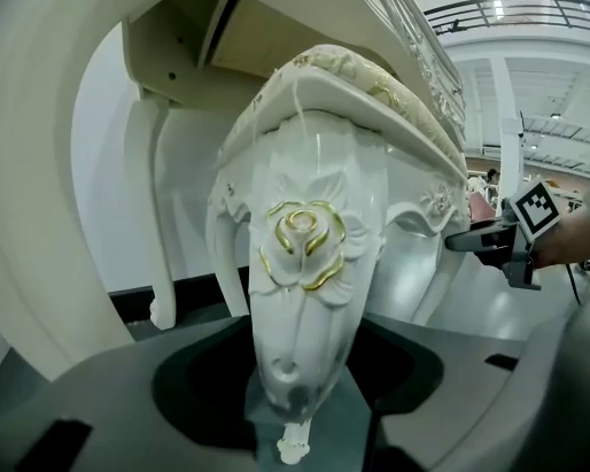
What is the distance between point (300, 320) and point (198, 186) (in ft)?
1.121

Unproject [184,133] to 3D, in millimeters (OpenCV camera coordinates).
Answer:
(-222, -205, 282)

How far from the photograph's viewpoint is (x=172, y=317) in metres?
0.313

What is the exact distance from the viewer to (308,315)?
59 mm

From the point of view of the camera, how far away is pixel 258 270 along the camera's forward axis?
65 millimetres

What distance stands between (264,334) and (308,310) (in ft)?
0.081

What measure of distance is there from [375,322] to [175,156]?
40.2cm

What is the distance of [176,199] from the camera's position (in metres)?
0.305

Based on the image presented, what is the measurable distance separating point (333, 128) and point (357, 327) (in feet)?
0.274

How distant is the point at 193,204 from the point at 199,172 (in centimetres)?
6.5

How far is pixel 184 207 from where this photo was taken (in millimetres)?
313

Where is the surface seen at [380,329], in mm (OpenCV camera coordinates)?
(37, 40, 65)

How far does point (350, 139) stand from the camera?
0.189 ft

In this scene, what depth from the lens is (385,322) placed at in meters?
0.069

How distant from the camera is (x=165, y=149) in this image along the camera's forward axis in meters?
0.278

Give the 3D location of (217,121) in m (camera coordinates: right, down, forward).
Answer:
(-0.161, -0.238, 0.302)

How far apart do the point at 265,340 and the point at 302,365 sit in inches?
0.75

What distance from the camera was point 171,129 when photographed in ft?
0.893
